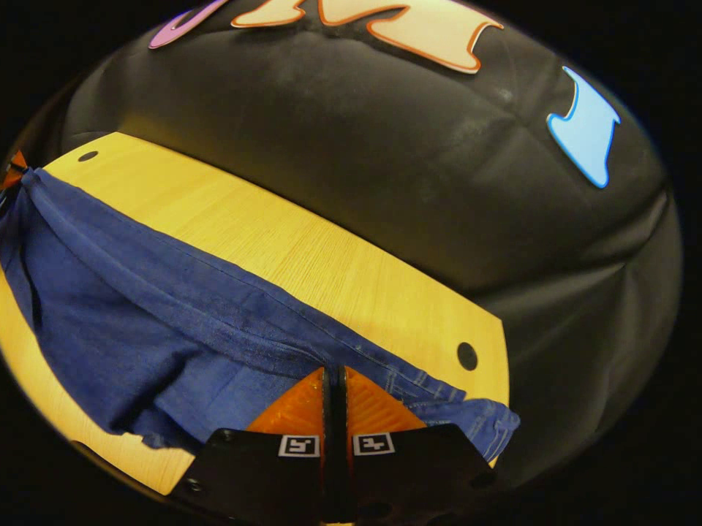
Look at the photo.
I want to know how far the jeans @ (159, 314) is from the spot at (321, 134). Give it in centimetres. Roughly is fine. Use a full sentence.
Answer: As the crow flies, the jeans @ (159, 314) to the spot at (321, 134) is 28 cm.
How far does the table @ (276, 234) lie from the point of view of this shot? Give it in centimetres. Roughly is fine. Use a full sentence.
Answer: From the viewpoint of this photo, the table @ (276, 234) is 30 cm away.
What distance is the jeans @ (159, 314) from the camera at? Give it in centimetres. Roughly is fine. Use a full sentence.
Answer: The distance between the lens and the jeans @ (159, 314) is 14 cm.
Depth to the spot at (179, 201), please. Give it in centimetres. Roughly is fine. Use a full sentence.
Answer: In this image, the depth of the spot at (179, 201) is roughly 25 cm.
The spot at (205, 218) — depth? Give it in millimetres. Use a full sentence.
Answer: The camera is separated from the spot at (205, 218) by 253 mm.
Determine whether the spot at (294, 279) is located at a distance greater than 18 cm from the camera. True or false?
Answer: true
